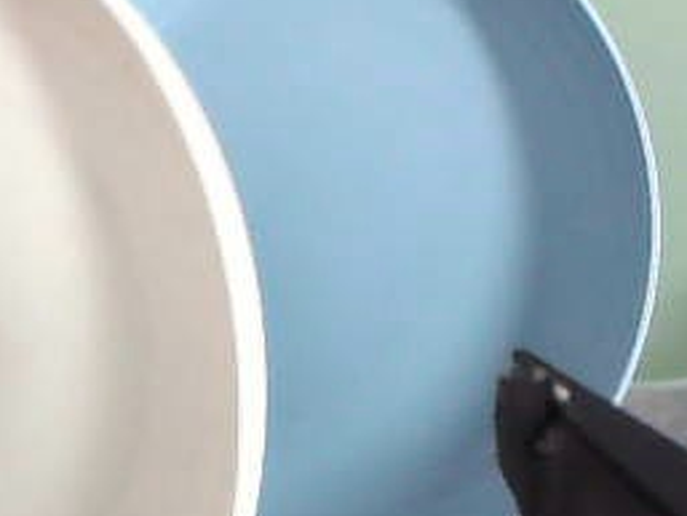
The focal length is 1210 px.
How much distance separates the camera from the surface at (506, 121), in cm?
about 33.4 cm

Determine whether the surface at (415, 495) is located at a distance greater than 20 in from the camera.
no

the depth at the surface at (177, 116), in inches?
about 8.7 in

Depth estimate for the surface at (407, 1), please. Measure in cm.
about 34.5 cm

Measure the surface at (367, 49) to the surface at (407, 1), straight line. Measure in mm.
about 18 mm

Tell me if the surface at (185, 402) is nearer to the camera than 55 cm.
yes

